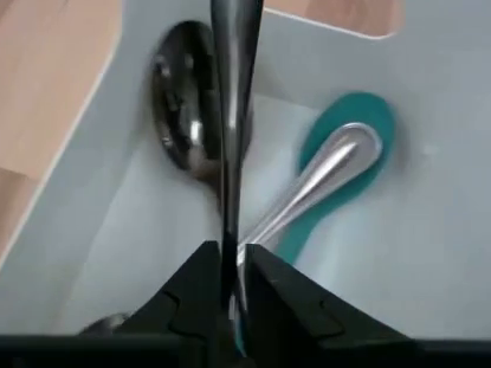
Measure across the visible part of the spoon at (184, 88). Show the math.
Real size: about 6.5 cm
Edge pixels: (179, 24), (191, 175)
Size in the image = sqrt((191 - 179)^2 + (175 - 24)^2) = 151 px
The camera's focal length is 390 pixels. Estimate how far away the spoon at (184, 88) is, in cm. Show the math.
Distance from the camera = focal length * real size / size in the image = 390 * 6.5 / 151 = 16.8 cm
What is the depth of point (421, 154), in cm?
17.6
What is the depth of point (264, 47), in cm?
16.9
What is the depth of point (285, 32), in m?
0.159
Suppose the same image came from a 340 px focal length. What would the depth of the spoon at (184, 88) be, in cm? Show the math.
Distance from the camera = focal length * real size / size in the image = 340 * 6.5 / 151 = 14.6 cm
